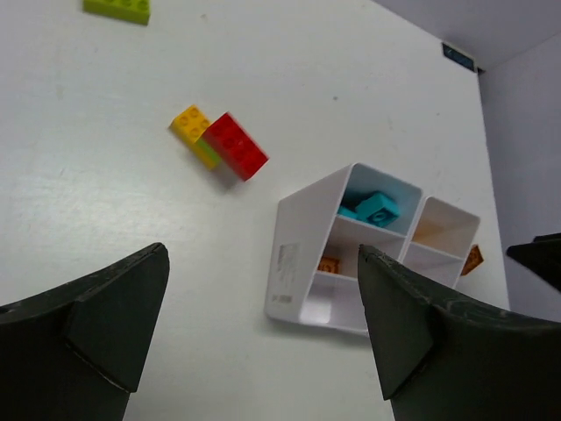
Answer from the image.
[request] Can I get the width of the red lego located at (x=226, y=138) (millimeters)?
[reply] That'd be about 34 mm.
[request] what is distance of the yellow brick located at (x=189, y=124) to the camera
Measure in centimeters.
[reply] Maybe 36.1 cm.
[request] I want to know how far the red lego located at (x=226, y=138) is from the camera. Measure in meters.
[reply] 0.336 m.
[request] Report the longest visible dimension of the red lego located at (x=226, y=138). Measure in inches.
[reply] I'd put the red lego located at (x=226, y=138) at 2.5 in.
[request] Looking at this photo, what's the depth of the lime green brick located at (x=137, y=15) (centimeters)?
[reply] Roughly 36.2 cm.
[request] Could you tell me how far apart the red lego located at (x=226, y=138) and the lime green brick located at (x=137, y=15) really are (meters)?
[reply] Just about 0.171 m.
